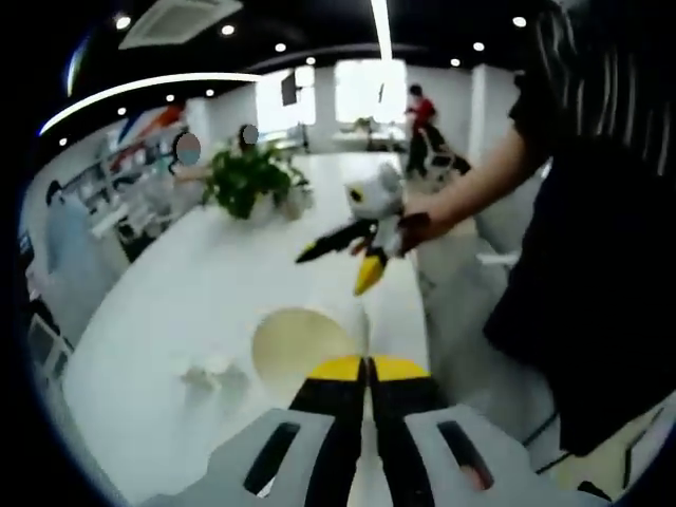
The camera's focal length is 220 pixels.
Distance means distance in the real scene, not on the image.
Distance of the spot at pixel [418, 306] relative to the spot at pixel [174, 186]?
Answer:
159.7 cm
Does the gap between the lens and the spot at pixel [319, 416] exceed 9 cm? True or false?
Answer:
False
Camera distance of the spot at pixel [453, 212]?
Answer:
33.0 cm
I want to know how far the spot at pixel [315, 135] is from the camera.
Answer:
477.5 cm
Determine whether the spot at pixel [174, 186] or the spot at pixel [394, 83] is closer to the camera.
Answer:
The spot at pixel [174, 186]
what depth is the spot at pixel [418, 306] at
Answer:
47.4 cm
